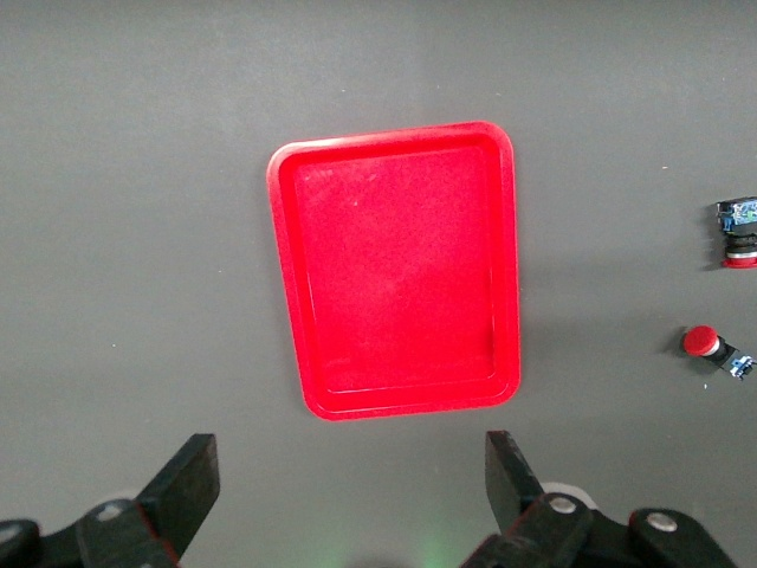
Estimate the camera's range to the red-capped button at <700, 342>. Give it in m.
0.545 m
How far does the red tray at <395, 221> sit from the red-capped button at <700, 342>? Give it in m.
0.393 m
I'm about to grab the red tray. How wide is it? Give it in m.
0.265 m
